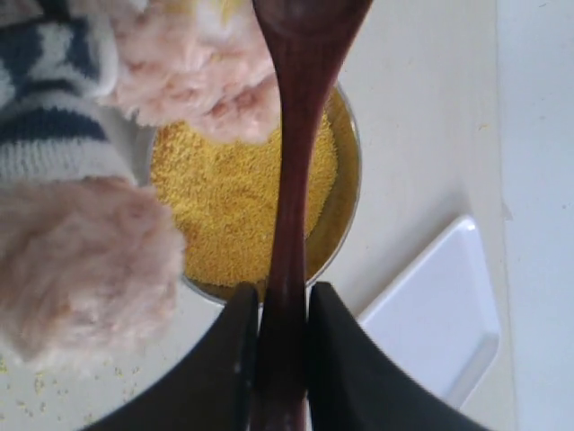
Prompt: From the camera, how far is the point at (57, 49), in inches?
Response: It's 4.6 inches away.

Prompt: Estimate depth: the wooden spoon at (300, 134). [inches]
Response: Around 4.2 inches.

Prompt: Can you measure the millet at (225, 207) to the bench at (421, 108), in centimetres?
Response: Just about 25.3 centimetres.

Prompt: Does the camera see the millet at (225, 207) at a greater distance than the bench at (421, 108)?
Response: No.

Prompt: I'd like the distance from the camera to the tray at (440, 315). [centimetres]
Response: Approximately 47.1 centimetres.

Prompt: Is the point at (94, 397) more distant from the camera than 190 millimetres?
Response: Yes.

